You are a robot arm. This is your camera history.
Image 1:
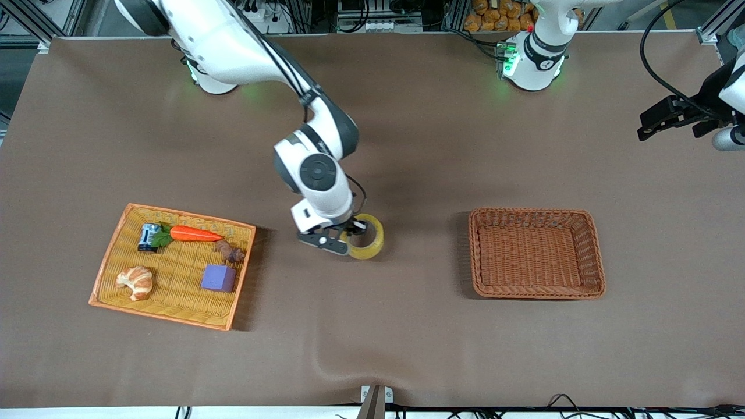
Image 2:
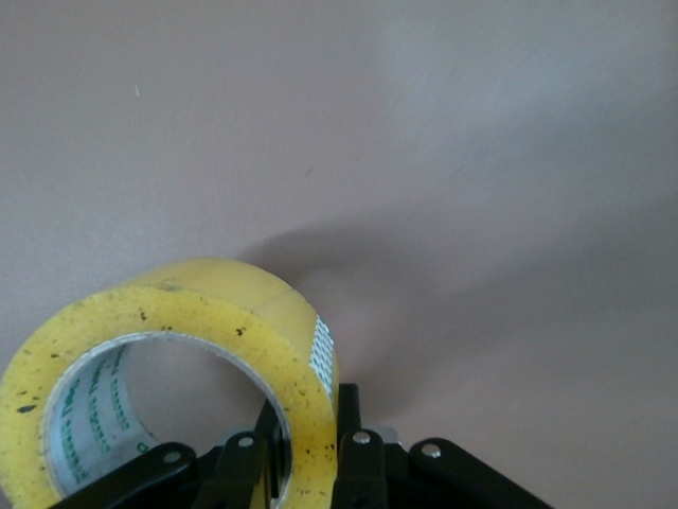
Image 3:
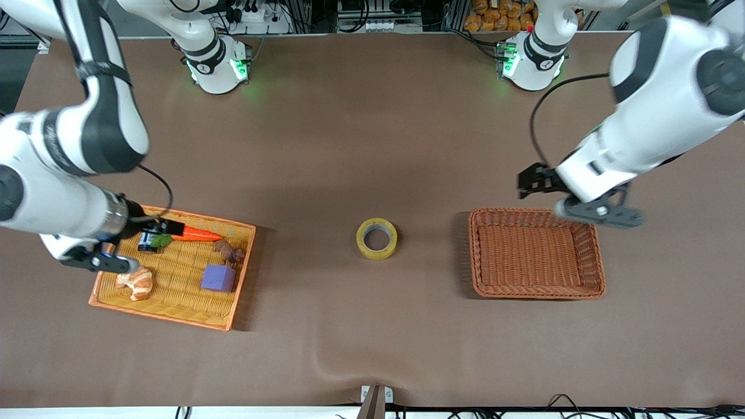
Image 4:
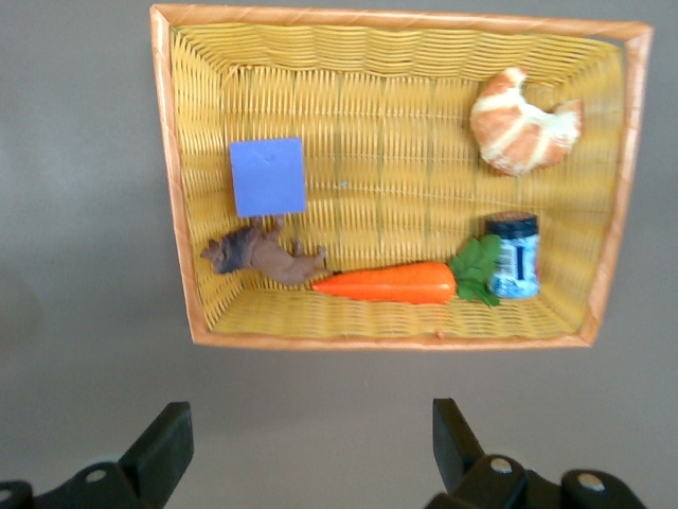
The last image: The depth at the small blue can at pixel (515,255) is 39.2 cm.
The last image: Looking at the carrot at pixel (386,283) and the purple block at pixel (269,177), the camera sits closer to the purple block.
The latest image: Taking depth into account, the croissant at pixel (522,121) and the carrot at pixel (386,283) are 19.4 cm apart.
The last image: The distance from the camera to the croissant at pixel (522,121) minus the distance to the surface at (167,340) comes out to -9.0 cm.
